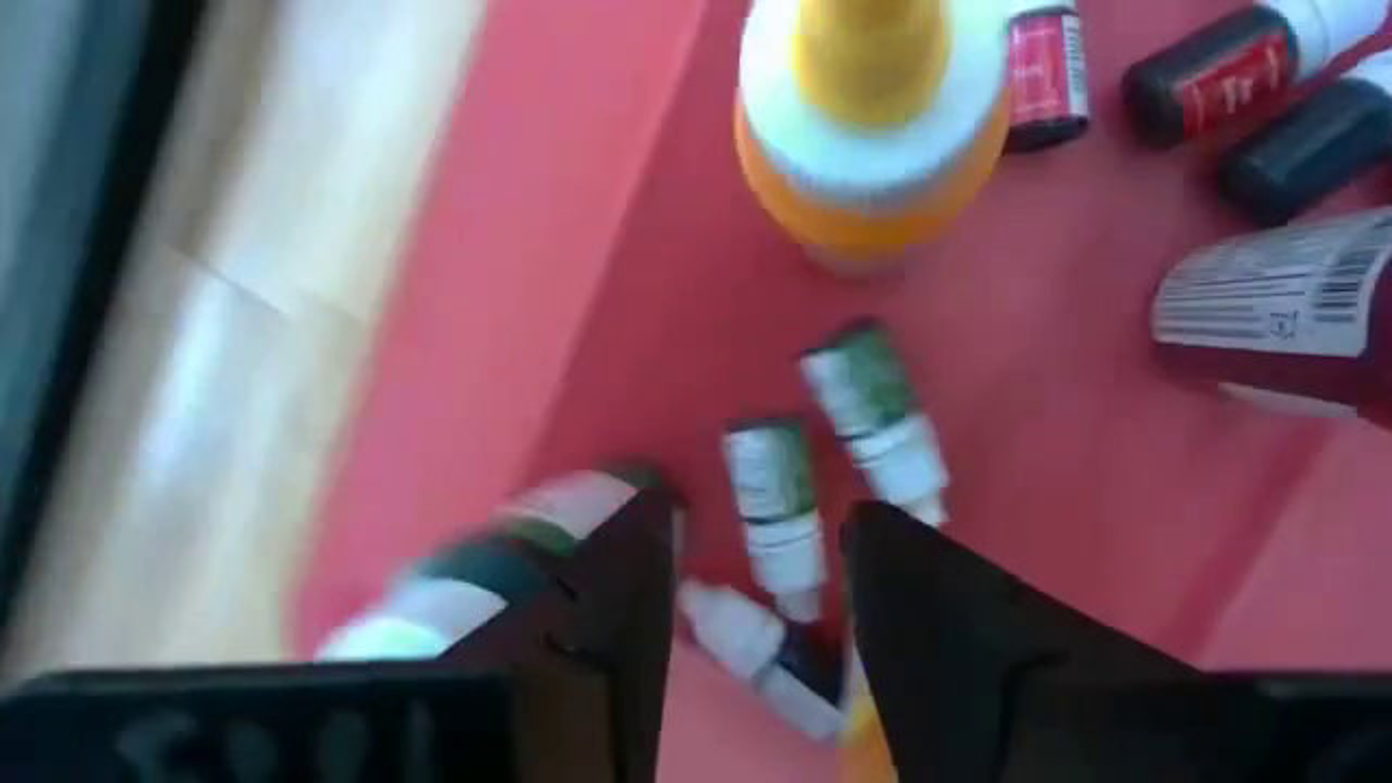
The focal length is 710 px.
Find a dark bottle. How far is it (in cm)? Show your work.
Location: (1327, 142)
Edge pixels: (1296, 108), (1348, 183)
Size in pixels = sqrt((1348 - 1296)**2 + (183 - 108)**2) = 91 px
Actual size ~ 1.8 cm
Distance = focal length * actual size / size in pixels = 710 * 1.8 / 91 = 14.0 cm
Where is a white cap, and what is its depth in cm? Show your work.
Location: (736, 629)
Edge pixels: (684, 583), (770, 659)
Size in pixels = sqrt((770 - 684)**2 + (659 - 583)**2) = 115 px
Actual size ~ 2.7 cm
Distance = focal length * actual size / size in pixels = 710 * 2.7 / 115 = 16.7 cm
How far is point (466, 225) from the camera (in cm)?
18.6
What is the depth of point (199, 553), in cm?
21.5
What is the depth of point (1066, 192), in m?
0.158
